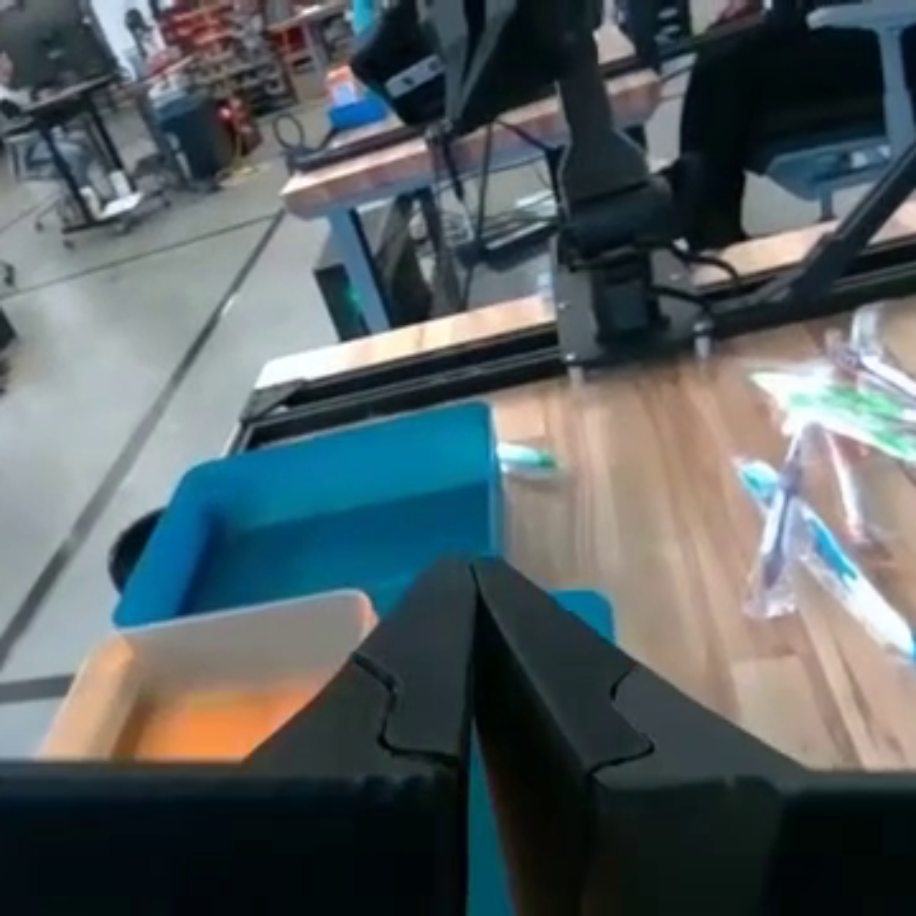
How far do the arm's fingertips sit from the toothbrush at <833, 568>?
about 16.8 in
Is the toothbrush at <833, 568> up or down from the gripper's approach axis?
down
